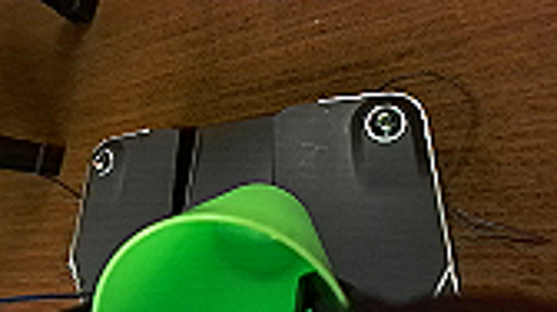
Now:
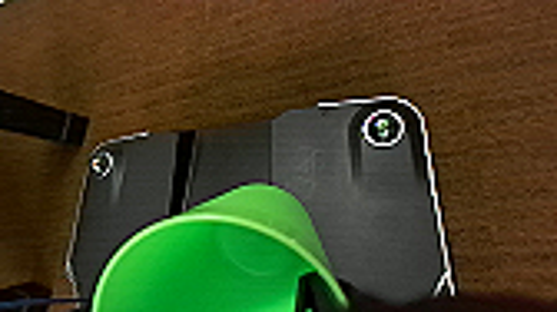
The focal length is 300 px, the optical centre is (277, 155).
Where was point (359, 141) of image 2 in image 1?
[362, 136]
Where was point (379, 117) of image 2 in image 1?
[381, 113]
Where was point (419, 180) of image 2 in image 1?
[422, 176]
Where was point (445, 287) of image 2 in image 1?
[449, 281]
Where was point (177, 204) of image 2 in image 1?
[180, 200]
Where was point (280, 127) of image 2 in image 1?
[281, 124]
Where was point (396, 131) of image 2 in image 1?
[398, 126]
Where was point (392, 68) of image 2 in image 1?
[395, 63]
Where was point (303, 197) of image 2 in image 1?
[304, 195]
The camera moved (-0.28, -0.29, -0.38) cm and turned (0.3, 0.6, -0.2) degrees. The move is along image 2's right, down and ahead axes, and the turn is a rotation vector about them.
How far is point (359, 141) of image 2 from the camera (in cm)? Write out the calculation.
In image 1: (362, 136)
Lens distortion: small
Corrected for the turn = (362, 136) rotated by (-0.3, -0.6, 0.2) degrees = (359, 138)
Shift in y = 138 - 141 = -3 px, too small to triangulate
Depth by eye ≈ 45.0 cm
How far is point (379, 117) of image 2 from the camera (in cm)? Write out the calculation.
In image 1: (381, 113)
Lens distortion: small
Corrected for the turn = (381, 113) rotated by (-0.3, -0.6, 0.2) degrees = (378, 115)
Shift in y = 115 - 117 = -2 px, too small to triangulate
Depth by eye ≈ 44.5 cm
